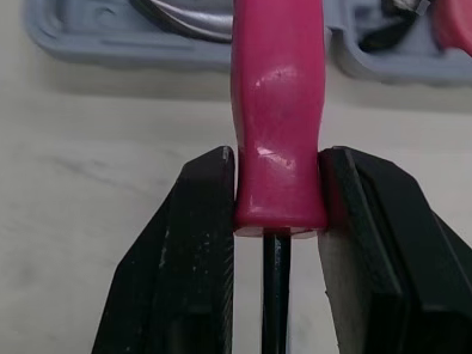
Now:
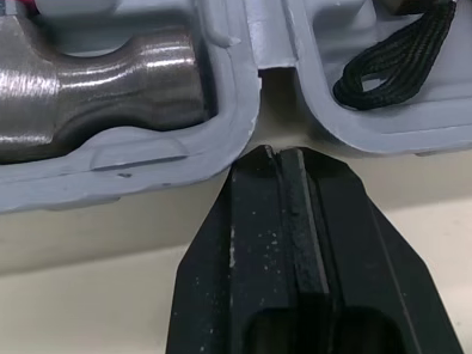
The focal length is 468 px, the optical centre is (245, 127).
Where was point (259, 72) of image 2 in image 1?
[329, 28]
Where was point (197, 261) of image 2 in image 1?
on the gripper
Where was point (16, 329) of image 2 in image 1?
[204, 122]
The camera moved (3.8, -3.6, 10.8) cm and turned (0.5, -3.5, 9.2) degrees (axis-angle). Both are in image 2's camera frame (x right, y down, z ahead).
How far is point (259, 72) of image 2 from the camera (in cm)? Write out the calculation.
Match in image 1: (329, 28)
Lens distortion: small
With the camera's turn undone = (329, 28) rotated by (-0.5, 3.5, -9.2) degrees = (342, 17)
Disparity in x = 342 - 259 = 83 px
Pixels from centre = 342 - 245 = 97 px
Depth = (focal length · move right - pixels from centre · move ahead) / disparity = (468 · 3.8 - 97 · 10.8) / 83 = (1778.4 - 1047.6) / 83 = 730.8 / 83 = 8.8 cm
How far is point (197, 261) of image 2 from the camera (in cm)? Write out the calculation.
Match in image 1: it moves with the camera, so can't triangulate
Estimated depth ≈ 6.8 cm
